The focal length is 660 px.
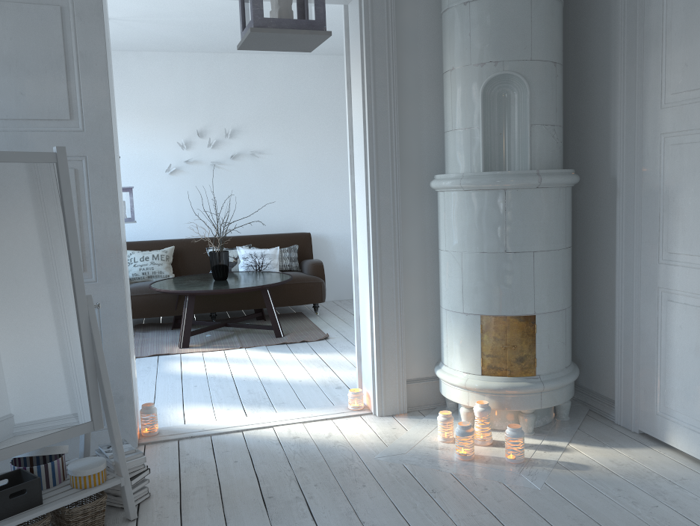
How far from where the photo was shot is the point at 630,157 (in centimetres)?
325

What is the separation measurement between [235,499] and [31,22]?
231 cm

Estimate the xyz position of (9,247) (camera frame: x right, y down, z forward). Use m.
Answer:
(-1.26, -0.06, 2.47)

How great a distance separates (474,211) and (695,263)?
103 cm

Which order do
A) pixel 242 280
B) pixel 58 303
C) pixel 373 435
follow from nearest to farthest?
pixel 58 303 < pixel 373 435 < pixel 242 280

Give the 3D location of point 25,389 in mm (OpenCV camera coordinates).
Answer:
(-1209, 471, 2489)

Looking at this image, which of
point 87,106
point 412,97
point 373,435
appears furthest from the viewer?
point 412,97

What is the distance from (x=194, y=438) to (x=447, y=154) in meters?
2.02

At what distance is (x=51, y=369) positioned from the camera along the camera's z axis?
2.56m

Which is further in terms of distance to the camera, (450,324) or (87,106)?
(450,324)

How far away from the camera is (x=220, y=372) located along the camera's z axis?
4.85 meters

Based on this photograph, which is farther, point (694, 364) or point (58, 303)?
point (694, 364)

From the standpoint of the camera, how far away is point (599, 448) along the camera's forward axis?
317 cm

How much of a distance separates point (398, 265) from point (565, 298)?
2.97 ft

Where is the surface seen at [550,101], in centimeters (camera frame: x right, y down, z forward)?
(100, -80, 329)

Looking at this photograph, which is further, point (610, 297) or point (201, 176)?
point (201, 176)

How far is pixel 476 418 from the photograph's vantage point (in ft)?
10.7

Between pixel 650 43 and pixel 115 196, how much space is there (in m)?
2.64

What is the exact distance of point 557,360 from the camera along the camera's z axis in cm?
337

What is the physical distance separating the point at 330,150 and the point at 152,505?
5.40m

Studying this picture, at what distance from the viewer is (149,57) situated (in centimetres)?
703

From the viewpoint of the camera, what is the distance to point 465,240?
3.35m

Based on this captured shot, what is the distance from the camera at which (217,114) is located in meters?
7.27
